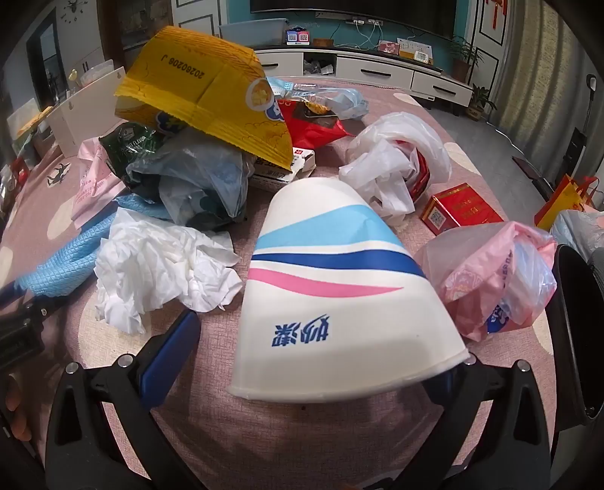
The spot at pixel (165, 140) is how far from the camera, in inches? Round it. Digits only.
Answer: 4
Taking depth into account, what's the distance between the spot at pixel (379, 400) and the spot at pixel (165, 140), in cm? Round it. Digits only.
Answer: 17
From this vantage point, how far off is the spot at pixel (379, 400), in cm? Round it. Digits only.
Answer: 9
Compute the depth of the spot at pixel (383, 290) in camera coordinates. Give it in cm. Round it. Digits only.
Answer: 7
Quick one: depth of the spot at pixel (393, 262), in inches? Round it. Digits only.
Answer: 3
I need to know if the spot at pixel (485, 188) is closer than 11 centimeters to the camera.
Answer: No
